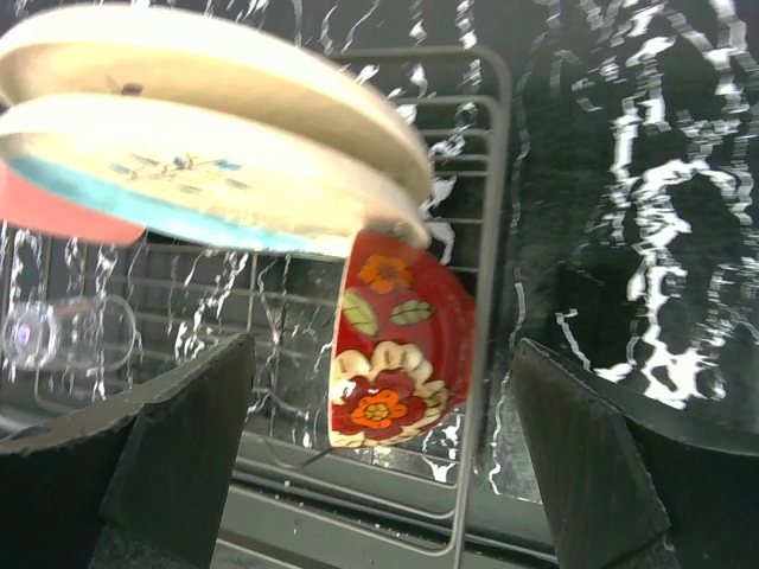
### How far do I shift left or right to line up with the dish rack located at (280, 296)? Report lengths in cm. A rough figure will do. Tell me briefly.
8 cm to the left, more or less.

### How far forward of the tool tip is the dish rack, along the tool axis? Report lengths in cm. A rough figure will do. Tell me briefly.
Looks like 15 cm.

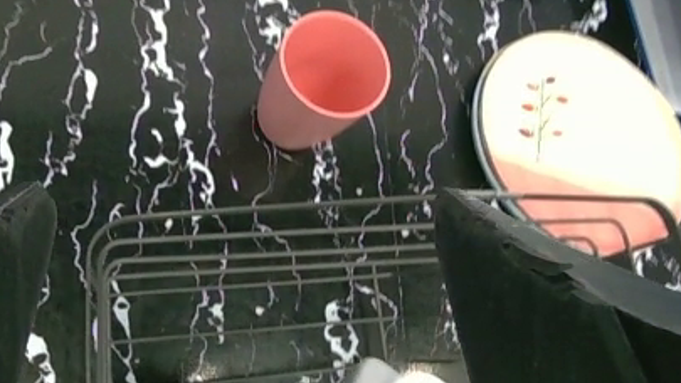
### How far do I shift left or right to line up with the pink cup? Report lengths in cm. A rough figure will do. Tell me briefly.
6 cm to the right, more or less.

### How far forward of the tool tip is the pink cup, along the tool axis? Report lengths in cm. A rough figure will do. Tell me briefly.
Looks like 27 cm.

